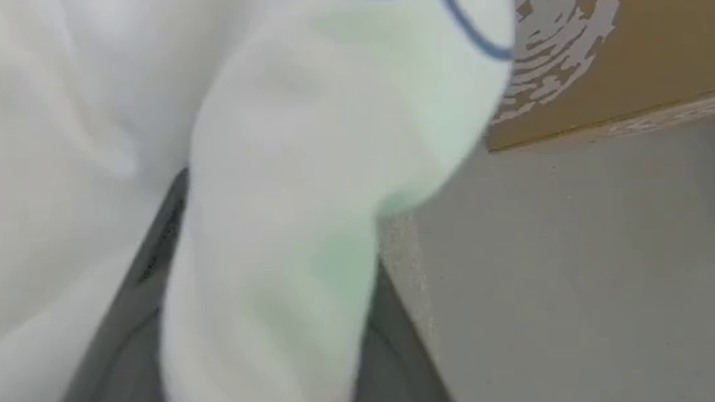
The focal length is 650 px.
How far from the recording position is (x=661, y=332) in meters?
0.82

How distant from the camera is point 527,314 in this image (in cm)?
70.5

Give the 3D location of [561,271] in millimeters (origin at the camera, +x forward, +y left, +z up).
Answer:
(742, -210, -71)

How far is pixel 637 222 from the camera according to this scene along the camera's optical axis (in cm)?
83.2

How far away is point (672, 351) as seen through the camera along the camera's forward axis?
0.82 metres

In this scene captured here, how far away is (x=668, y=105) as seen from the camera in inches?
23.00

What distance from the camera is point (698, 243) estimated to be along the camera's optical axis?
35.09 inches

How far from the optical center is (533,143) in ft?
2.25

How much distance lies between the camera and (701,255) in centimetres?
88.9

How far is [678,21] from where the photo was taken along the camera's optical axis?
0.56m

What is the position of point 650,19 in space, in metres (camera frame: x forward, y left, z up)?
(0.578, -0.249, 0.157)
